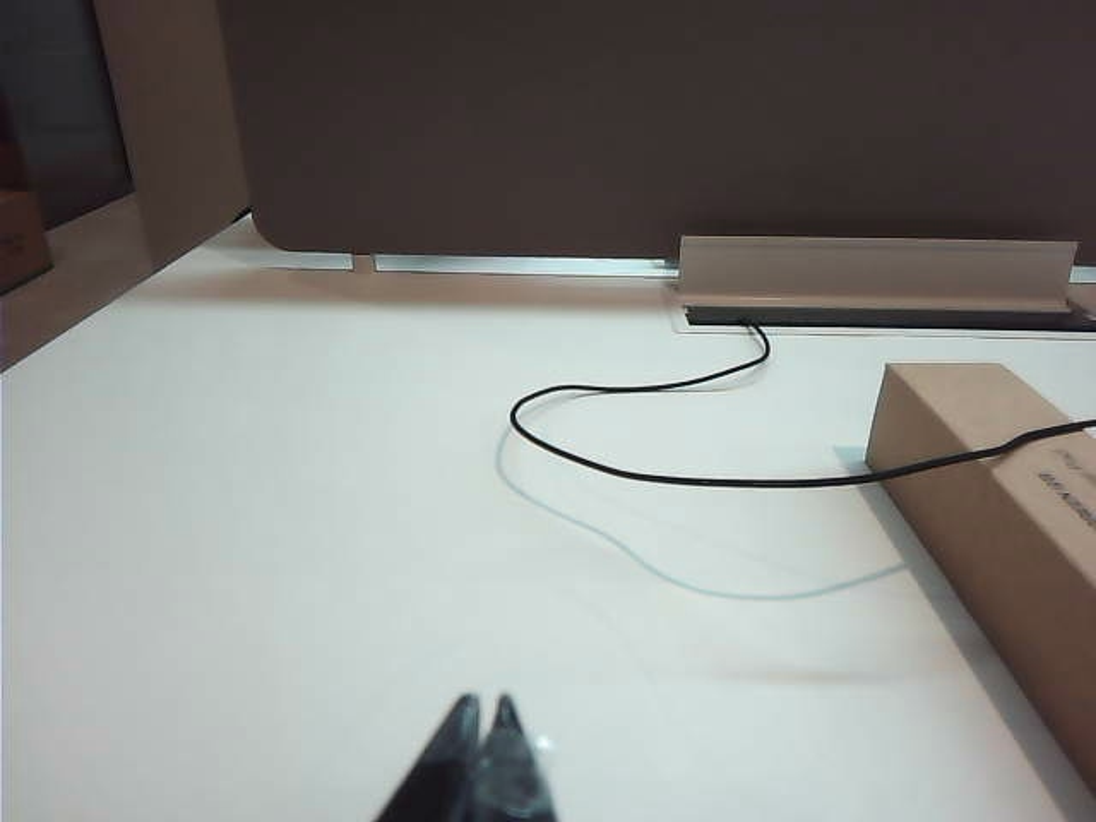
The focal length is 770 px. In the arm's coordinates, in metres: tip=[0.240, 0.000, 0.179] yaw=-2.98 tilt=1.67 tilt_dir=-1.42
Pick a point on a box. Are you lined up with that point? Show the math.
Box: pixel (1011, 497)
Where the gripper would land if lowered straight down: below the image
Gap right in the image: about 0.193 m
Gap up in the image: about 0.211 m
Image right, in the arm's axes = (cos(yaw), sin(yaw)) = (cos(-2.98), sin(-2.98)) = (-0.987, -0.161)
Image up, in the arm's axes = (-sin(yaw), cos(yaw)) = (0.161, -0.987)
Move = gap right * image right + gap up * image up = 0.193 * (-0.987, -0.161) + 0.211 * (0.161, -0.987) = (-0.157, -0.239) m
Target = tip + move = (0.240, 0.000) + (-0.157, -0.239) = (0.083, -0.239) m
Length of the move = sqrt((-0.157)^2 + (-0.239)^2) = 0.286 m
Lined up (within 0.02 m)? 0.286 >= 0.02, so no
